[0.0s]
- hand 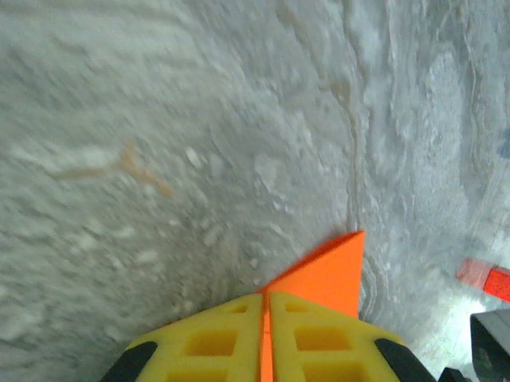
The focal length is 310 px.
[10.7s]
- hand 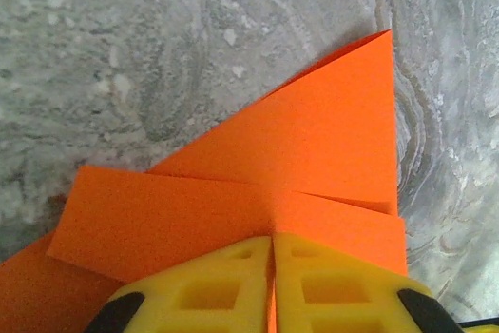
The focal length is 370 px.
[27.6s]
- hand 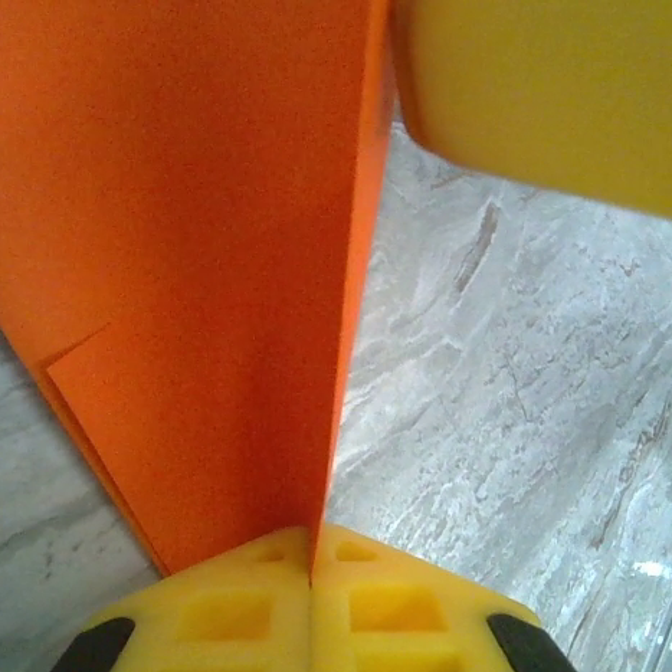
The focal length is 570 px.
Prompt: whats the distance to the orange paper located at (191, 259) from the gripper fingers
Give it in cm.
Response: 5.3

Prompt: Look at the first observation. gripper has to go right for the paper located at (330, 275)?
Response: Yes.

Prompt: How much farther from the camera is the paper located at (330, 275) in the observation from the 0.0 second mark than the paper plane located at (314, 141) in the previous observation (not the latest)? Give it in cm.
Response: 2.7

